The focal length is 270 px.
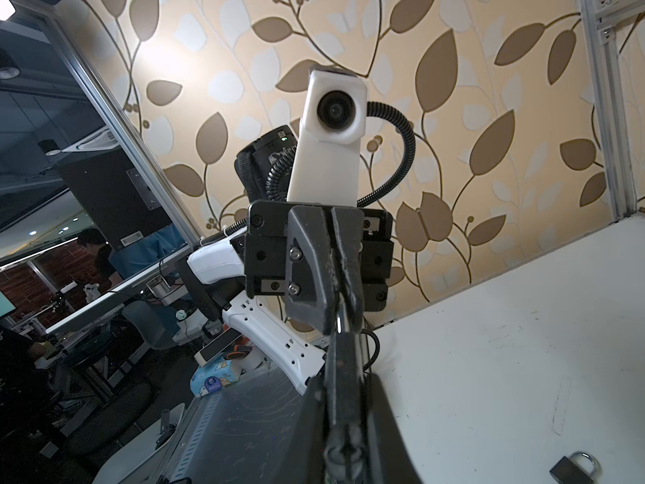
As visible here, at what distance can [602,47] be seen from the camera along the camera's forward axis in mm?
518

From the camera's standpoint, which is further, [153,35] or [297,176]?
[153,35]

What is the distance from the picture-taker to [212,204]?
2.391 ft

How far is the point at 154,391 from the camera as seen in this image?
4.776ft

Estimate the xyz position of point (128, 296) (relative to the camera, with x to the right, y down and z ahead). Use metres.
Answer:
(-0.545, 0.143, 0.824)

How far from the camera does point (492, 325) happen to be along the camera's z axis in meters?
0.545

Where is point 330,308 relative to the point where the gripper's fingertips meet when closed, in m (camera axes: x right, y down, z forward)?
(-0.004, -0.023, 0.016)

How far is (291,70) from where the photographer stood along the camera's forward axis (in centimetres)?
61.0

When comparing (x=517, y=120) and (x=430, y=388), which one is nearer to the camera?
(x=430, y=388)

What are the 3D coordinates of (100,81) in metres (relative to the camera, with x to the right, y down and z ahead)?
(-0.495, -0.338, 0.648)

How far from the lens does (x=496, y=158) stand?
0.631 metres

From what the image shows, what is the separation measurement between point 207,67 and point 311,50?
0.237 meters

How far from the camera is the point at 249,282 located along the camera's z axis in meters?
0.193

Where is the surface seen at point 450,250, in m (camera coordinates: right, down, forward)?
(0.353, 0.022, 0.718)

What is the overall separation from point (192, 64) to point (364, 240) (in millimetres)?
647

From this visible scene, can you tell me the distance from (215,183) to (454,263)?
0.665 m

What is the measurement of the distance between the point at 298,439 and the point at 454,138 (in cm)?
70.2

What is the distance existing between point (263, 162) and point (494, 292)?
0.616 metres

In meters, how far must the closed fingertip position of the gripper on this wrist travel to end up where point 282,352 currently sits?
0.397

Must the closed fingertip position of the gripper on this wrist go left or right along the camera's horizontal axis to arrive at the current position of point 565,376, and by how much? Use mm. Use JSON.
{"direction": "right", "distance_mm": 375}

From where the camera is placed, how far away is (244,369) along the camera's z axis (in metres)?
0.868

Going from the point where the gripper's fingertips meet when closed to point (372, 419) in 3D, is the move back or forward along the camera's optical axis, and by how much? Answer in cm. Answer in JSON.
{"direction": "back", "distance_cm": 2.3}

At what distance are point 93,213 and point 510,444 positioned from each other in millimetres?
994

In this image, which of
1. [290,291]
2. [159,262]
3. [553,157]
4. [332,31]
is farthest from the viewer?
[159,262]

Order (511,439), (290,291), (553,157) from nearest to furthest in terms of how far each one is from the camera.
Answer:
1. (290,291)
2. (511,439)
3. (553,157)

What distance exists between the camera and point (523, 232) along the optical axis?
0.687m

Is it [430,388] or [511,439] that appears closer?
[511,439]
